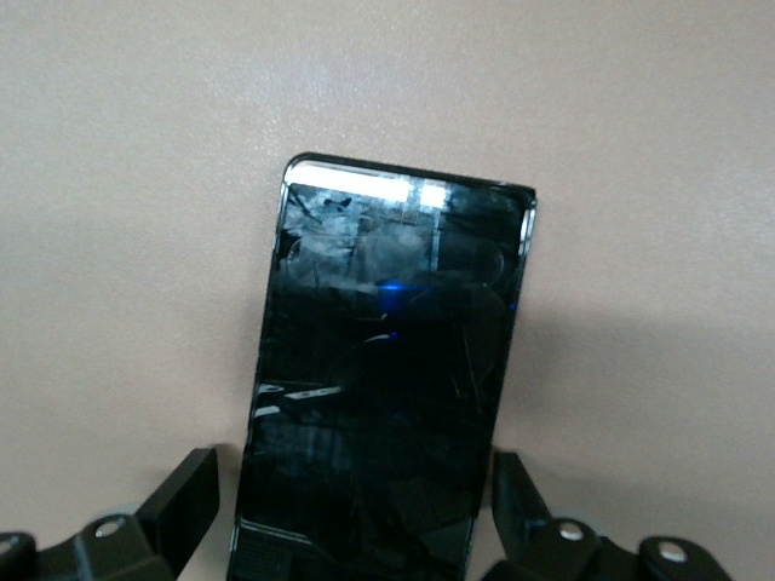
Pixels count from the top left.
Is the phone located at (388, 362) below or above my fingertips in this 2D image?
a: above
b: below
a
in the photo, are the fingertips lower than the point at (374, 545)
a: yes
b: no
b
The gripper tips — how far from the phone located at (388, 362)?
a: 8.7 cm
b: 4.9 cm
b
